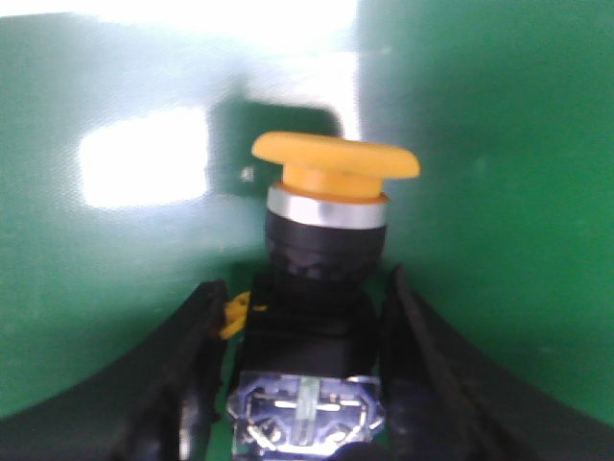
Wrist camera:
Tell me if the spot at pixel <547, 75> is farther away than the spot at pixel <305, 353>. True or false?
true
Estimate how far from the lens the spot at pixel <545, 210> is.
0.142 m
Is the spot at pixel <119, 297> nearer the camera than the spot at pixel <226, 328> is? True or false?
false
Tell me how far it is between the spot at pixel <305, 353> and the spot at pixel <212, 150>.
0.063 m
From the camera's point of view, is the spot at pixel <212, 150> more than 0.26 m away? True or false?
false
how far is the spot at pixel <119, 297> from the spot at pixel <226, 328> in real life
0.043 m
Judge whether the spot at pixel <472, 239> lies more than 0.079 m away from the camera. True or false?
true
